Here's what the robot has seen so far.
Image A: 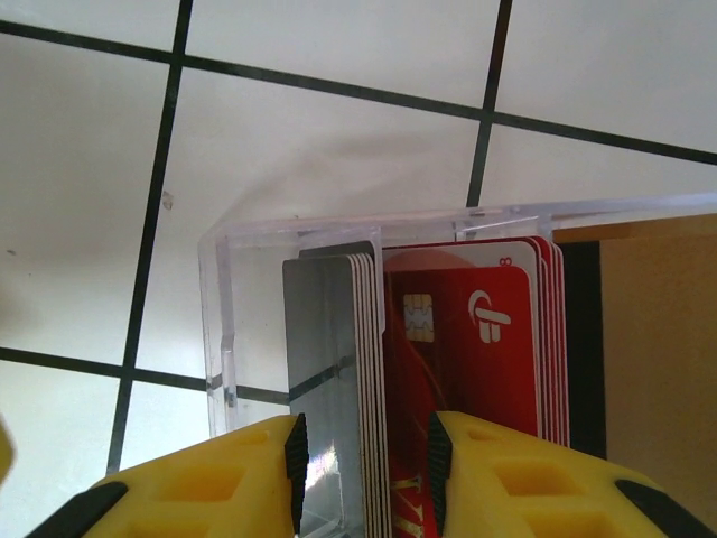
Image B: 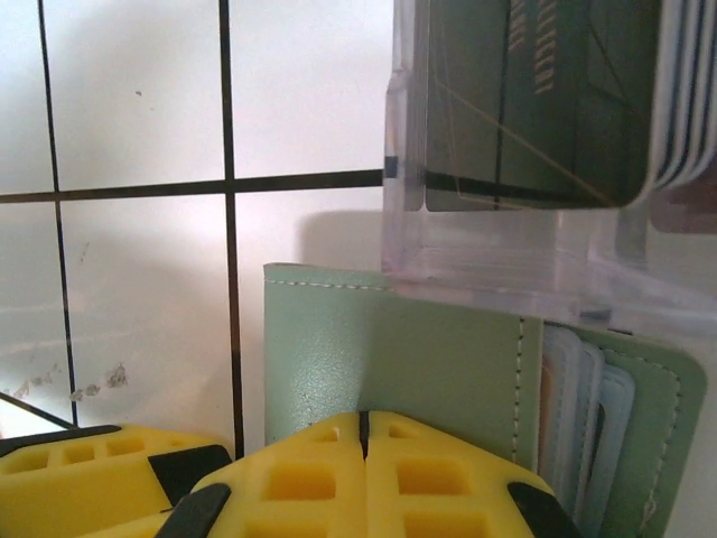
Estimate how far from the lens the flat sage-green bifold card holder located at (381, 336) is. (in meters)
Around 0.082 m
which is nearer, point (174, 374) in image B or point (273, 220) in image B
Point (273, 220) in image B
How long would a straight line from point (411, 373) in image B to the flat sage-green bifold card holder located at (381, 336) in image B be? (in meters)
Around 0.009 m
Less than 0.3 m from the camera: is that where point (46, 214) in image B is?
Yes
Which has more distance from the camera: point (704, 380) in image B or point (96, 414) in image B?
Point (96, 414) in image B
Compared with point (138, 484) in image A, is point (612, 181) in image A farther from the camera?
Yes
